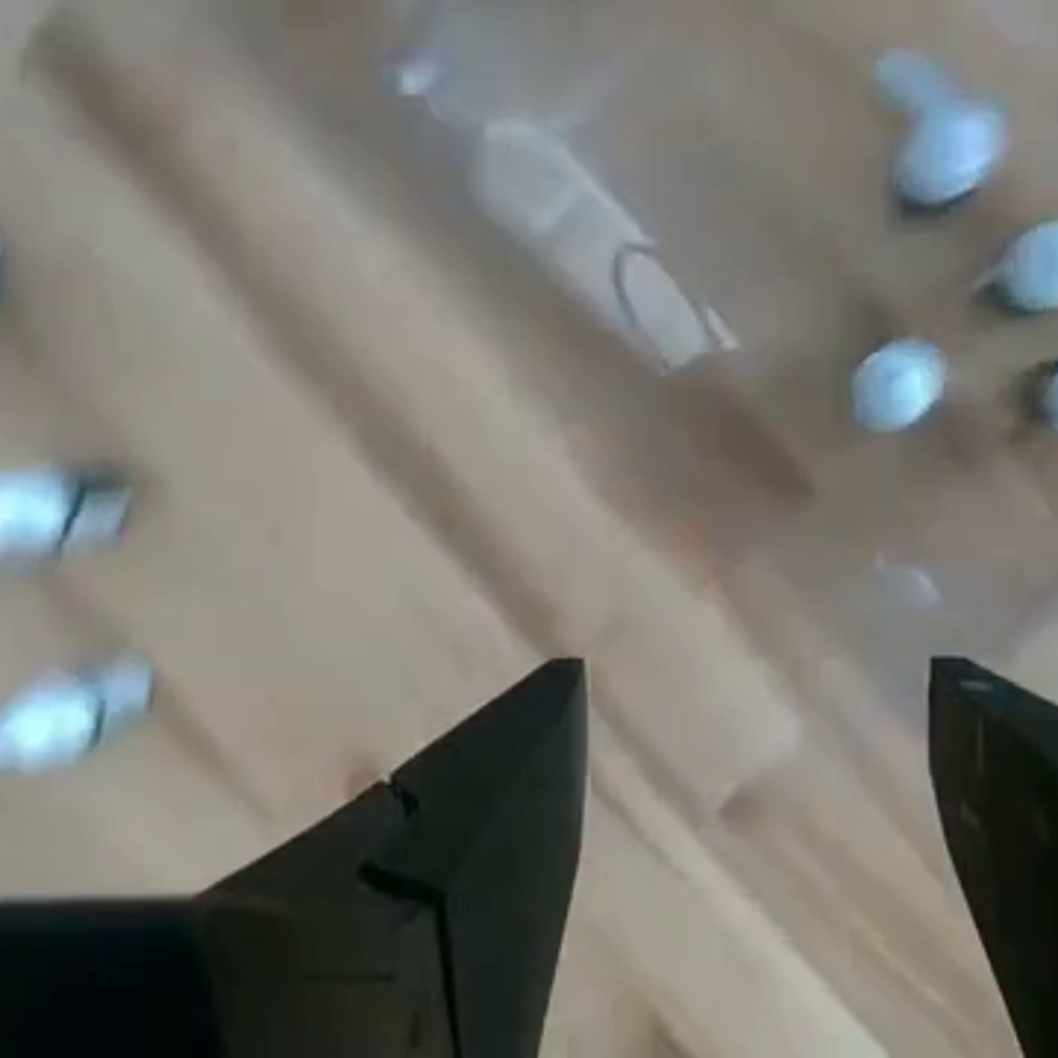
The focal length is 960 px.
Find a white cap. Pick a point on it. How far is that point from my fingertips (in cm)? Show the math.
Where the fingertips would meet: at (768, 694), depth ~ 10.9 cm
White cap: at (900, 380), depth ~ 20.5 cm
Forward = object depth - fingertip depth = 20.5 - 10.9 = 9.6 cm
Right of the fingertips ~ 3.8 cm
Down from the fingertips ~ -5.1 cm
Total distance = sqrt(forward**2 + right**2 + down**2) = sqrt(9.6**2 + 3.8**2 + (-5.1)**2) = 11.5 cm
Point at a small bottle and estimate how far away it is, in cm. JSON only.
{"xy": [77, 706], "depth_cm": 24.4}
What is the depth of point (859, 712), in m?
0.258
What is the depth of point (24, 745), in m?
0.233
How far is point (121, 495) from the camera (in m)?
0.265
